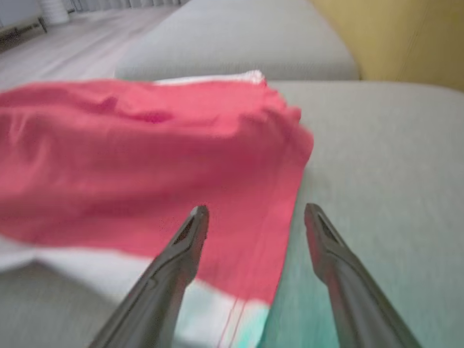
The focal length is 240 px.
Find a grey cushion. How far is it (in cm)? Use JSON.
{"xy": [223, 36], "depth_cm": 53.6}
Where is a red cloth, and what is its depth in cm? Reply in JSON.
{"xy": [83, 162], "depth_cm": 13.1}
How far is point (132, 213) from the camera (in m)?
0.140
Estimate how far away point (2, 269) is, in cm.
13.3
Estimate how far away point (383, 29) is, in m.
0.462
